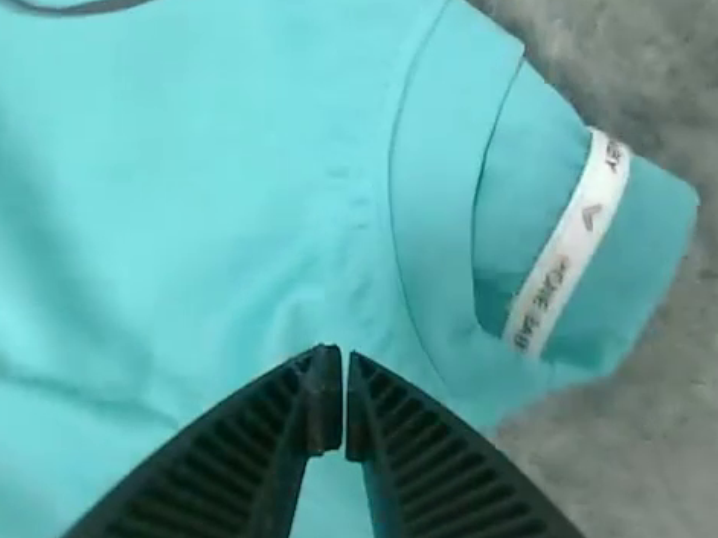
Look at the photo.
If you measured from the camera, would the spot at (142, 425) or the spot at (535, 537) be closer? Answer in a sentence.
Looking at the spot at (142, 425) and the spot at (535, 537), what sits nearer the lens is the spot at (535, 537).
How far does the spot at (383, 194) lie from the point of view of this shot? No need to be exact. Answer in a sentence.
The z-distance from the camera to the spot at (383, 194) is 15 cm.
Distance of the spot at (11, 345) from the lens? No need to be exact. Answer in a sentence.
The camera sees the spot at (11, 345) at a depth of 16 cm.
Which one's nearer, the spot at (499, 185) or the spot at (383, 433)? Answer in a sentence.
The spot at (499, 185) and the spot at (383, 433) differ in depth, and the closer of them is the spot at (383, 433).
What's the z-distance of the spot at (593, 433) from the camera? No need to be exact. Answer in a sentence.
Seen from the camera, the spot at (593, 433) lies at a depth of 20 cm.
